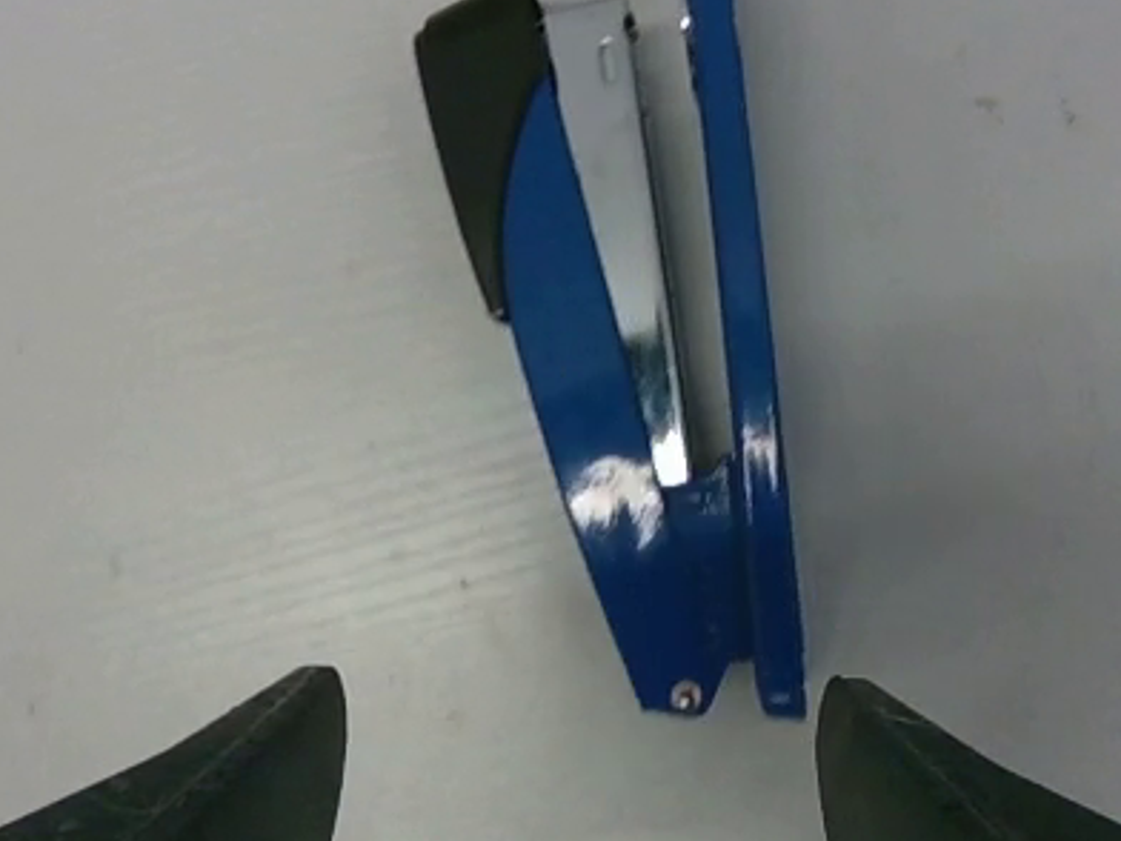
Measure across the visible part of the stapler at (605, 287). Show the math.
True size: about 13.5 cm
Edges: (572, 3), (654, 708)
Apparent size = sqrt((654 - 572)^2 + (708 - 3)^2) = 710 px
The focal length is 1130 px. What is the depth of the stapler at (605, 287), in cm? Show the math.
Distance = focal length * true size / apparent size = 1130 * 13.5 / 710 = 21.5 cm
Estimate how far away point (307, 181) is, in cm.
24.2
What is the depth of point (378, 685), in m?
0.248
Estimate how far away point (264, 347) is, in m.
0.246
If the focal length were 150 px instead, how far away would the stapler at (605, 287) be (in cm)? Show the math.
Distance = focal length * true size / apparent size = 150 * 13.5 / 710 = 2.9 cm
